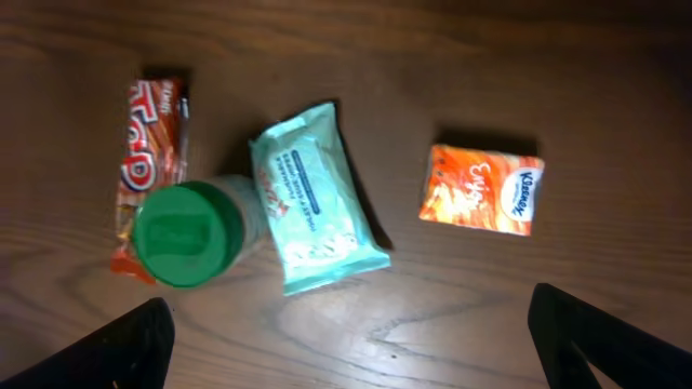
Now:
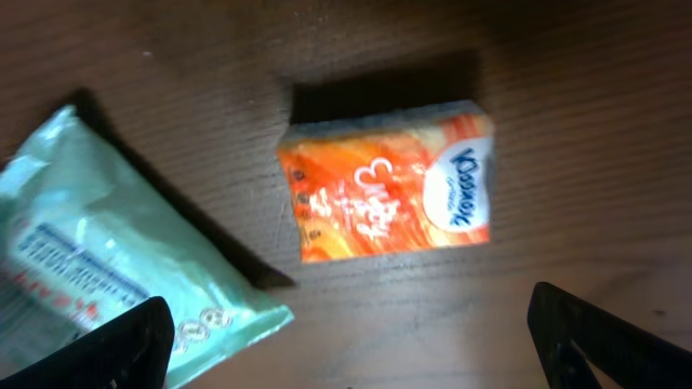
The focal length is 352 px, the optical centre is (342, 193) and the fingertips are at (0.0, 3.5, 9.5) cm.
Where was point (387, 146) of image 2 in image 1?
[490, 158]
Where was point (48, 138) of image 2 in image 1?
[317, 112]
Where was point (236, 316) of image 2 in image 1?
[360, 246]
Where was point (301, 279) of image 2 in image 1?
[398, 246]
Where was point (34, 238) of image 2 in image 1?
[285, 156]
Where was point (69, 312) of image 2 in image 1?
[271, 207]
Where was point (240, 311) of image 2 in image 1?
[365, 243]
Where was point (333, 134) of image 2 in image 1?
[463, 148]
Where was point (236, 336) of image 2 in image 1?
[347, 267]
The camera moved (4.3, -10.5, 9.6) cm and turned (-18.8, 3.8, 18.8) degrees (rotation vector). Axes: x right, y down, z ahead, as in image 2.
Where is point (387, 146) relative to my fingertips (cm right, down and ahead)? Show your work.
Match in image 1: (490, 158)
Lens distortion: small
Without the rotation = (490, 158) rotated by (18.8, -3.8, -18.8) degrees = (438, -11)
Disparity in y = -11 - 146 = -157 px
Pixels from centre = -11 - 193 = -204 px
Depth = (focal length × move down - pixels from centre × move ahead) / disparity = (352 × (-10.5) - (-204) × 9.6) / (-157) = (-3696 - (-1958.4)) / (-157) = -1737.6 / (-157) = 11.1 cm
Right of the camera = (x - centre x) × depth / focal length = (387 - 342) × 11.1 / 352 = 1.4 cm
Down from the camera = (y - centre y) × depth / focal length = (146 - 193) × 11.1 / 352 = -1.5 cm
From the fingertips = (right, down, depth) - fingertips = (1.4, -1.5, 11.1) - (0.0, 3.5, 9.5) = (1.4, -5.0, 1.6) cm
Between the fingers? no
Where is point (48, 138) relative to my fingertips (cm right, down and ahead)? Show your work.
Match in image 1: (317, 112)
Lens distortion: small
Without the rotation = (317, 112) rotated by (18.8, -3.8, -18.8) degrees = (239, -5)
Disparity in x = 239 - 48 = 191 px
Pixels from centre = 239 - 342 = -103 px
Depth = (focal length × move right - pixels from centre × move ahead) / disparity = (352 × 4.3 - (-103) × 9.6) / 191 = (1513.6 - (-988.8)) / 191 = 2502.4 / 191 = 13.1 cm
Right of the camera ≈ -11.1 cm
Down from the camera ≈ -2.0 cm
From the fingertips = (right, down, depth) - fingertips = (-11.1, -2.0, 13.1) - (0.0, 3.5, 9.5) = (-11.1, -5.5, 3.6) cm
Between the fingers? no
